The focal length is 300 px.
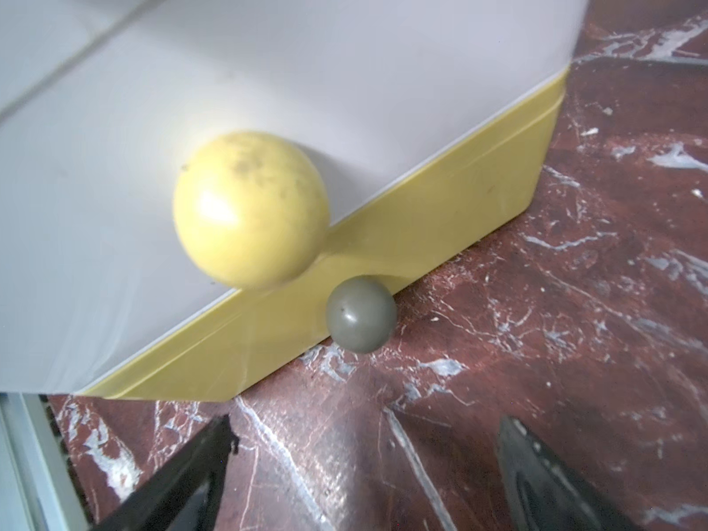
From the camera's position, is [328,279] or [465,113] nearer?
[465,113]

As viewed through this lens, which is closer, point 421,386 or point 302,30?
point 302,30

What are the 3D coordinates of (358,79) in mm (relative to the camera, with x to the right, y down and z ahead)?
(1, -36, 61)

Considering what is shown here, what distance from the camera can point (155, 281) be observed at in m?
0.08

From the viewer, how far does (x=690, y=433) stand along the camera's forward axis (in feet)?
0.34

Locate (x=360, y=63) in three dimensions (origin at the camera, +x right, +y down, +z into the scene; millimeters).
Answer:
(1, -37, 59)

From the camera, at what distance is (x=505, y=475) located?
90 mm

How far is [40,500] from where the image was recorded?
18.6 centimetres

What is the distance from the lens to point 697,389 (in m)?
0.11

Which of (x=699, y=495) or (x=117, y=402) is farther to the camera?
(x=117, y=402)

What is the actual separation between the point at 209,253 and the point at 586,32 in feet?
0.81

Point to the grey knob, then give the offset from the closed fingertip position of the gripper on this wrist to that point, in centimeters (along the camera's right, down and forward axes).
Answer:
[361,315], offset (0.0, -3.2, 1.5)

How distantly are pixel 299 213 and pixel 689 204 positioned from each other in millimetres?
176

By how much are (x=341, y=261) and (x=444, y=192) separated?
0.140 feet

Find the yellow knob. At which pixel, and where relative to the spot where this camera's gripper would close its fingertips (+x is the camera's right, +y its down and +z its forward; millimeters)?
(250,209), offset (-20, -58, -48)

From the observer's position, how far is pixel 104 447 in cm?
18.5

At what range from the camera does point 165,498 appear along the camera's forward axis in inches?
2.62

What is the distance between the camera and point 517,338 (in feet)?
0.43

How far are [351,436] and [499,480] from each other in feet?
0.21
